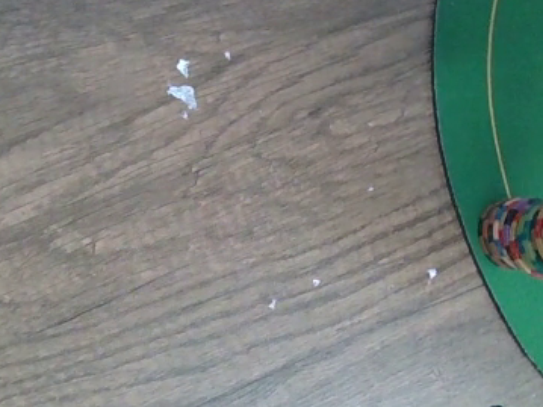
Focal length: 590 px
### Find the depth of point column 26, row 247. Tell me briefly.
Measured from the camera, point column 26, row 247 is 10.2 in away.

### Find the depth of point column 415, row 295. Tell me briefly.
Measured from the camera, point column 415, row 295 is 12.9 in away.

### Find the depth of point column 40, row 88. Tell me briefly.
Measured from the camera, point column 40, row 88 is 10.8 in away.

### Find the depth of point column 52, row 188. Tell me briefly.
Measured from the camera, point column 52, row 188 is 10.6 in away.

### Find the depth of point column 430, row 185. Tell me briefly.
Measured from the camera, point column 430, row 185 is 13.4 in away.

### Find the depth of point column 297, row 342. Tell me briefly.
Measured from the camera, point column 297, row 342 is 11.8 in away.

